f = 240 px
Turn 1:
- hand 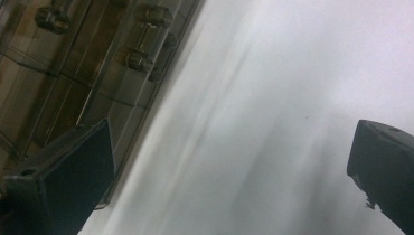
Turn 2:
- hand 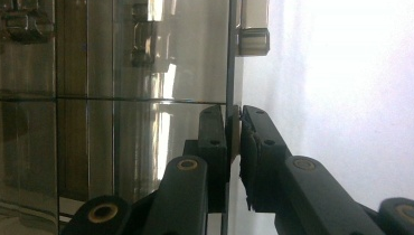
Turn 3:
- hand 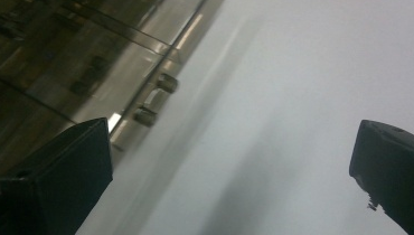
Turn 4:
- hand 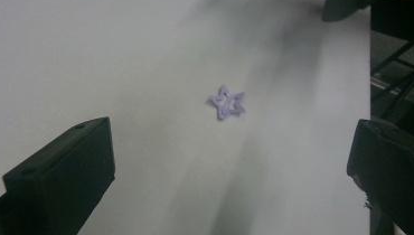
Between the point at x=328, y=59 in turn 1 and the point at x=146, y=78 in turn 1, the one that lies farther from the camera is the point at x=146, y=78 in turn 1.
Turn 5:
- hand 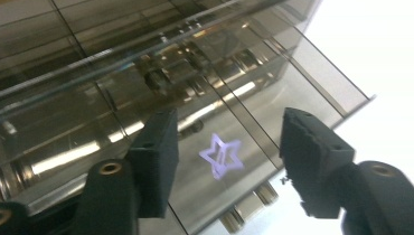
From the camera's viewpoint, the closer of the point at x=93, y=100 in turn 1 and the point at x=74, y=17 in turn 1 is the point at x=74, y=17 in turn 1.
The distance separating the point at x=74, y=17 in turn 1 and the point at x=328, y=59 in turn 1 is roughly 134 millimetres.
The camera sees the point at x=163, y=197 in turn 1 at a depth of 166 millimetres.
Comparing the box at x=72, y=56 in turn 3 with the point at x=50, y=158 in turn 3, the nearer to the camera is the point at x=50, y=158 in turn 3.
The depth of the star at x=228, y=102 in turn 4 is 189 millimetres.
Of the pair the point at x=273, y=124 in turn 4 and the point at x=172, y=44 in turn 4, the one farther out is the point at x=172, y=44 in turn 4.
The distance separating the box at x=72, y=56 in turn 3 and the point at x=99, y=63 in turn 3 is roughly 26 millimetres.
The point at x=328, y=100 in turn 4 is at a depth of 205 millimetres.
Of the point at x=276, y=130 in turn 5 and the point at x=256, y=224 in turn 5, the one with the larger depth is the point at x=276, y=130 in turn 5.
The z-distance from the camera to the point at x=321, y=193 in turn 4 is 162 millimetres.
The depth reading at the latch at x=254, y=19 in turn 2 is 86 millimetres.
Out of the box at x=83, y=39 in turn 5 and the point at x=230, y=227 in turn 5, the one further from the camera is the box at x=83, y=39 in turn 5.
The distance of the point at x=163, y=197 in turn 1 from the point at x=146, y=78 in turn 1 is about 82 millimetres.
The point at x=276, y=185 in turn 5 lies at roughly 189 millimetres from the camera.
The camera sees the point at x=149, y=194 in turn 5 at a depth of 79 millimetres.
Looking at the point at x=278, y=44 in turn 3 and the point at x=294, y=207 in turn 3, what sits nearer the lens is the point at x=294, y=207 in turn 3.
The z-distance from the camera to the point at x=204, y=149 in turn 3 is 185 millimetres.
